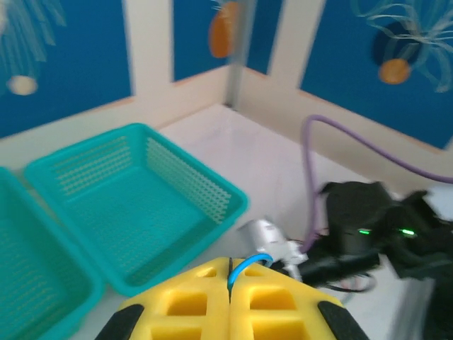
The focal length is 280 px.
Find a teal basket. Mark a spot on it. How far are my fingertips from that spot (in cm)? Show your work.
Where the fingertips would meet: pixel (231, 273), depth ~ 9.4 cm
Teal basket: pixel (144, 207), depth ~ 58.8 cm
Ahead = object depth - fingertip depth = 58.8 - 9.4 = 49.4 cm
Right of the fingertips ~ -17.7 cm
Down from the fingertips ~ 4.5 cm
Distance = sqrt(ahead**2 + right**2 + down**2) = sqrt(49.4**2 + (-17.7)**2 + 4.5**2) = 52.7 cm
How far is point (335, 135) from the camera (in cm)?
84.0
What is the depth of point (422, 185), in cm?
74.2
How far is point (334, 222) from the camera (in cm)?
27.5
